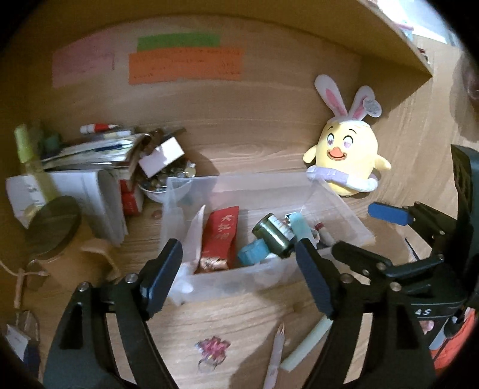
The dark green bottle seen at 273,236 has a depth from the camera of 23 cm.
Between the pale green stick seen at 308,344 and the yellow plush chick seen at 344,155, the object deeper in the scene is the yellow plush chick.
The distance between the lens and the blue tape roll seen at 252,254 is 22 cm.
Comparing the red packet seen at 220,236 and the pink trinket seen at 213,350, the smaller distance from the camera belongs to the pink trinket.
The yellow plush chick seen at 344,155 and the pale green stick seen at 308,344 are 34 cm apart.
